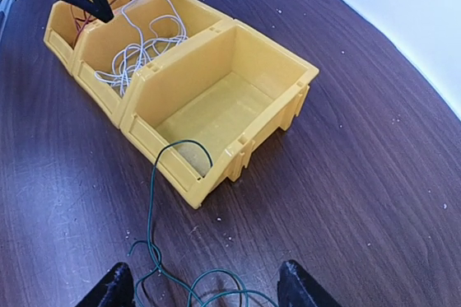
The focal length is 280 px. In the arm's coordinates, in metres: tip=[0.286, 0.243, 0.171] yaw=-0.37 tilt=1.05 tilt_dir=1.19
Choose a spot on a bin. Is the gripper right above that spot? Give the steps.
Bin: at (233, 86)
Going straight down, the gripper lands at: (205, 294)
Gap right in the picture: about 0.041 m
Gap up in the picture: about 0.242 m
Picture right, in the arm's axes = (cos(yaw), sin(yaw)) = (cos(-0.37), sin(-0.37)) = (0.932, -0.362)
Picture up, in the arm's axes = (-sin(yaw), cos(yaw)) = (0.362, 0.932)
Move = gap right * picture right + gap up * picture up = 0.041 * (0.932, -0.362) + 0.242 * (0.362, 0.932) = (0.126, 0.211) m
Target = tip + move = (0.286, 0.243) + (0.126, 0.211) = (0.412, 0.454) m
Length of the move = sqrt(0.126^2 + 0.211^2) = 0.246 m
Lined up (within 0.02 m)? 0.246 >= 0.02, so no
